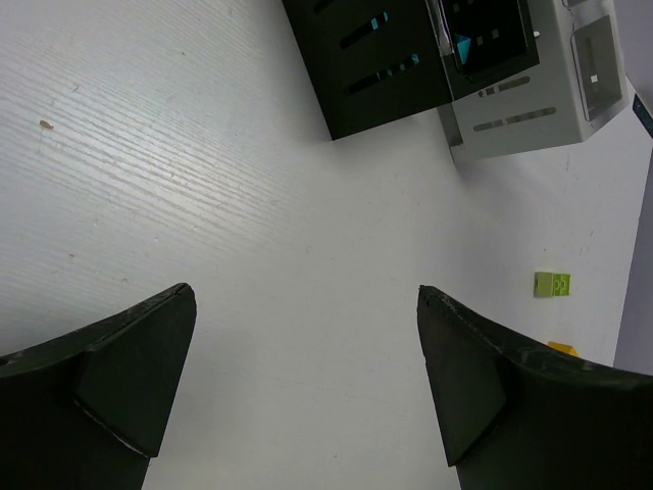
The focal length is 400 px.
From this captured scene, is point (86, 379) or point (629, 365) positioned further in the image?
point (629, 365)

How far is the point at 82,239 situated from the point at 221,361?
0.129 m

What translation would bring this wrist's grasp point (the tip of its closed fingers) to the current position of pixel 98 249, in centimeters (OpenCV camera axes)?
(-13.6, -1.6, 10.5)

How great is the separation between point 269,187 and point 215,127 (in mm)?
60

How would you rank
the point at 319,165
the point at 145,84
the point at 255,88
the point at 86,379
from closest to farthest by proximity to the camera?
the point at 86,379, the point at 145,84, the point at 255,88, the point at 319,165

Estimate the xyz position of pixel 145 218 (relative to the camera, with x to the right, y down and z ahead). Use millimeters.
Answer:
(-117, -20, 269)

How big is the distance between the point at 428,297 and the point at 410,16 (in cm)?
18.7

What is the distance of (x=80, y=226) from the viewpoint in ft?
0.817

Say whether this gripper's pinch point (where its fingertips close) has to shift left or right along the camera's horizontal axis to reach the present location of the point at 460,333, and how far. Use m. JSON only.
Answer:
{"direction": "right", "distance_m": 0.042}

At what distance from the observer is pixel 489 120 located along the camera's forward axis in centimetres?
38.1

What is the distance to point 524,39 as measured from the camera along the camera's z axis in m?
0.278

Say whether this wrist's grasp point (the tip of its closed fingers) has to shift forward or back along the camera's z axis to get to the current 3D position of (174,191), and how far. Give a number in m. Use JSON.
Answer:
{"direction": "forward", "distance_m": 0.130}

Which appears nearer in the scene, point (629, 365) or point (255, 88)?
point (255, 88)

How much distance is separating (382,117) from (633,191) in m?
0.654

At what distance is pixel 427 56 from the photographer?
0.791 feet

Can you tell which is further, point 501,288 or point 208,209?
point 501,288

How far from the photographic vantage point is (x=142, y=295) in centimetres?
27.0

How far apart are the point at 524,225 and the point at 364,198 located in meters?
0.268

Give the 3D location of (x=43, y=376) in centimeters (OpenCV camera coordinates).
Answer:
(-4.8, 2.2, 6.8)

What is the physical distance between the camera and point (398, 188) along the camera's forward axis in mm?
394

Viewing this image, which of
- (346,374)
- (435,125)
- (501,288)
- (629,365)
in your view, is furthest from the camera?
(629,365)

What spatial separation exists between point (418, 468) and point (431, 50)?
15.71 inches

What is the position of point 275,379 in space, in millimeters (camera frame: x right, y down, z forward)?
(-35, 106, 327)

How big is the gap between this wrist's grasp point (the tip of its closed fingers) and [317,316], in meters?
0.202

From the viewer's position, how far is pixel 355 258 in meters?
0.368

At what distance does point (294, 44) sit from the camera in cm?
32.6

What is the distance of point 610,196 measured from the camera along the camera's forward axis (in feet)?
2.142
